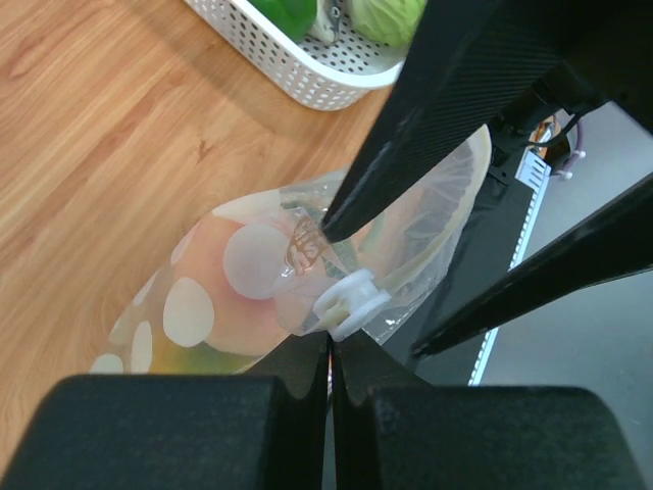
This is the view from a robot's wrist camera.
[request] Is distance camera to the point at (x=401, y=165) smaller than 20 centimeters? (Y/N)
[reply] Y
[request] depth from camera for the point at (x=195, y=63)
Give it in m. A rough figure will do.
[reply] 0.38 meters from the camera.
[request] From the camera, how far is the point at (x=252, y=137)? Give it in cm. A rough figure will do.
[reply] The point at (x=252, y=137) sits about 38 centimeters away.
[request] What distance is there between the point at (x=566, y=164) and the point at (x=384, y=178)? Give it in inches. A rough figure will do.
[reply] ~20 inches
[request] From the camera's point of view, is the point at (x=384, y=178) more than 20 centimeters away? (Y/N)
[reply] N
